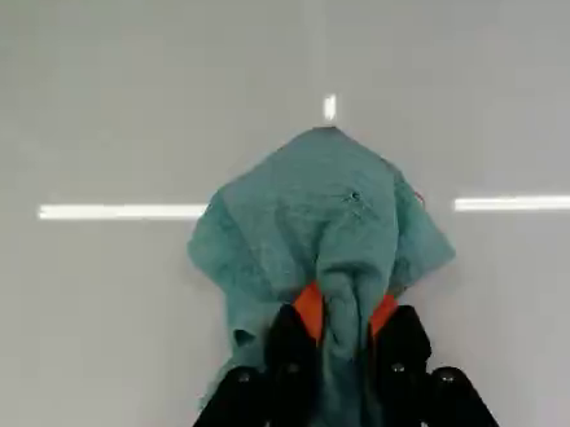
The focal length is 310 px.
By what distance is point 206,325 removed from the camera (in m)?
0.21

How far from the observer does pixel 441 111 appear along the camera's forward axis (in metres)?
0.25

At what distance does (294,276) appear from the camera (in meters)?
0.16

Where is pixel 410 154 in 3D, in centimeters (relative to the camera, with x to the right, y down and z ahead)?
(9.9, -4.8, 23.8)

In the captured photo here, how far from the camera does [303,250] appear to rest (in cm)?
16.2

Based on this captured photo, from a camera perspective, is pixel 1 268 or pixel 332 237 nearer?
pixel 332 237

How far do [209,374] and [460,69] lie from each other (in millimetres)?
315

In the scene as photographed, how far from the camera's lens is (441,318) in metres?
0.18

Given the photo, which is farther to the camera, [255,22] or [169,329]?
[255,22]

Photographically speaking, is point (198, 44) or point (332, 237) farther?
point (198, 44)

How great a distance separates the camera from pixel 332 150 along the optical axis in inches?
7.18

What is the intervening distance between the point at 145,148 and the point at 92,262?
0.319 feet

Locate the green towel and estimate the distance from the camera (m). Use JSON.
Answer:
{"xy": [306, 215], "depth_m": 0.165}

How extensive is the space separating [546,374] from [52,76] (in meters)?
0.46

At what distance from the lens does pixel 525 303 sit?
0.18m

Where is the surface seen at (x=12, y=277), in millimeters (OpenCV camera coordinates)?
(-190, 47, 251)

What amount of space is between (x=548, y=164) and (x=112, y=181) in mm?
343

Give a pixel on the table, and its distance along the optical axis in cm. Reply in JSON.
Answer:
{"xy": [112, 348], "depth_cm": 21.4}

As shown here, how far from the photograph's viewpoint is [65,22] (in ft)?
1.19
